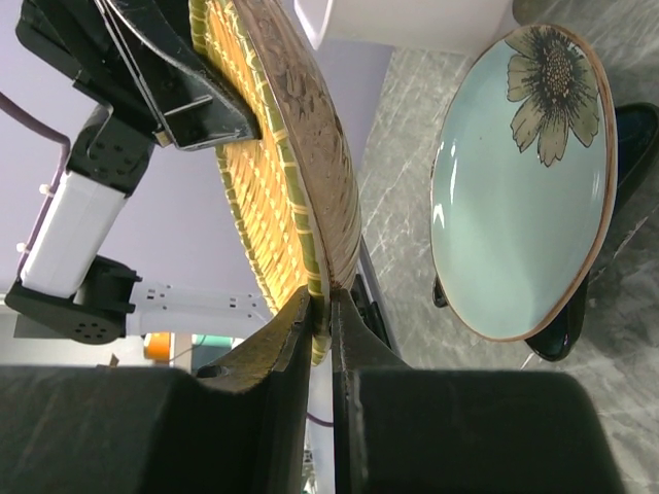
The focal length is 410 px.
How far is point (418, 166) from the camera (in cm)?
51.7
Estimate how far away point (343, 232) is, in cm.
14.4
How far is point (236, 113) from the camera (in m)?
0.199
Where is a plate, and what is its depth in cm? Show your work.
Position in the image: (522, 195)
Endpoints: (524, 27), (524, 338)
Apparent span = 338 - 27 = 311 px
Real span ≈ 18.3 cm
Depth = focal length · real span / apparent span = 410 · 18.3 / 311 = 24.1 cm
